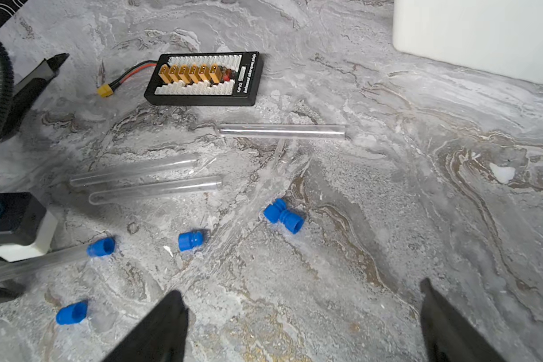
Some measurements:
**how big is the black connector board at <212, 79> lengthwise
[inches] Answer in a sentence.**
From one end to the other, the black connector board at <212, 79> is roughly 5.8 in.

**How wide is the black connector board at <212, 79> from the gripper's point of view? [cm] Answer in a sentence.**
The width of the black connector board at <212, 79> is 6.9 cm.

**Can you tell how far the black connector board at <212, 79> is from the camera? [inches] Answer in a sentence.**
The estimated depth of the black connector board at <212, 79> from the camera is 14.7 in.

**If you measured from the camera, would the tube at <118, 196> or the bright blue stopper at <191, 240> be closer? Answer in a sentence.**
Between the tube at <118, 196> and the bright blue stopper at <191, 240>, the one closer to the camera is the bright blue stopper.

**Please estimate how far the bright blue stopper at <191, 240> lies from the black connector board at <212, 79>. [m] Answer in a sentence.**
As the crow flies, the bright blue stopper at <191, 240> to the black connector board at <212, 79> is 0.183 m.

